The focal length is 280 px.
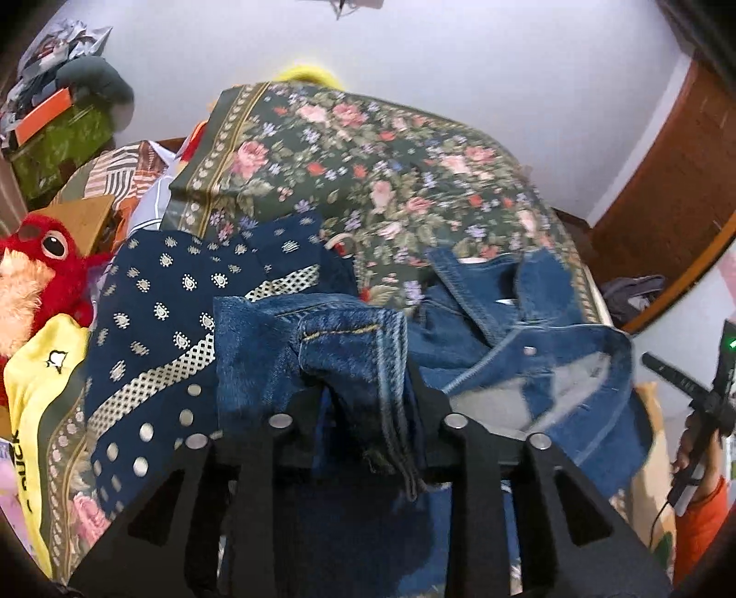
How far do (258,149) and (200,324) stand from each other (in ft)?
0.848

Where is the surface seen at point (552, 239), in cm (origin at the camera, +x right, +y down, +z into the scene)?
(34.3, -10.8, 44.0)

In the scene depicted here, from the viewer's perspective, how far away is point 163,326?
0.445 ft

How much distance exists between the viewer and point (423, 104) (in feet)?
3.423

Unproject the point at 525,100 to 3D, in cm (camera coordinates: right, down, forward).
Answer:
(77.7, -97.4, 98.2)

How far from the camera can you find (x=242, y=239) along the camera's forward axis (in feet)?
0.682

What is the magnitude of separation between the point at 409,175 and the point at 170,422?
42.9 centimetres

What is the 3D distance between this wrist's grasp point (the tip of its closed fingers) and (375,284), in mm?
174

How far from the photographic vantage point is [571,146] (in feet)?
3.857

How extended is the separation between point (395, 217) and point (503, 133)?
1.261 meters

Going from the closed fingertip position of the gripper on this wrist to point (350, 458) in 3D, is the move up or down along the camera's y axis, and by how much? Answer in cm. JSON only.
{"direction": "down", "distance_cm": 2.8}

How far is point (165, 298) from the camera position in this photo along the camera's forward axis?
143 mm

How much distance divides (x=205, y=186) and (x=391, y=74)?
1.064 meters

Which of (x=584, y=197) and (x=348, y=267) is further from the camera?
(x=584, y=197)

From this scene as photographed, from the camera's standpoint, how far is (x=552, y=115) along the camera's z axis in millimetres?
1029

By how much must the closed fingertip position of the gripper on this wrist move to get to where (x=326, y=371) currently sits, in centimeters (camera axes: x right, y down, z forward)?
(-1.5, -0.8, -3.3)

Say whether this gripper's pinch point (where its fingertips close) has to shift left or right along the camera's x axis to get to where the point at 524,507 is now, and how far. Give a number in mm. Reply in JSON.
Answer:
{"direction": "right", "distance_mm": 41}

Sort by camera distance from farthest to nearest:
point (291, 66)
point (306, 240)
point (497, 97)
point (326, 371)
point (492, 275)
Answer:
point (497, 97), point (291, 66), point (492, 275), point (306, 240), point (326, 371)

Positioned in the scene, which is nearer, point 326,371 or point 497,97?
point 326,371

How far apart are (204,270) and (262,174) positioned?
0.189 m

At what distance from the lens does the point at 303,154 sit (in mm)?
331

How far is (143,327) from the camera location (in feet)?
0.420

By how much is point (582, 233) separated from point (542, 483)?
7.656 feet

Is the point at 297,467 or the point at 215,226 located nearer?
the point at 297,467

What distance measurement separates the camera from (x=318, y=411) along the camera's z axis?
0.272 feet

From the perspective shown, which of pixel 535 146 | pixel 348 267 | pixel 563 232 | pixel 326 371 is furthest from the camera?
pixel 535 146

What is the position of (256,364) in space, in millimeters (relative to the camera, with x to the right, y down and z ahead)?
(-50, 30, 117)
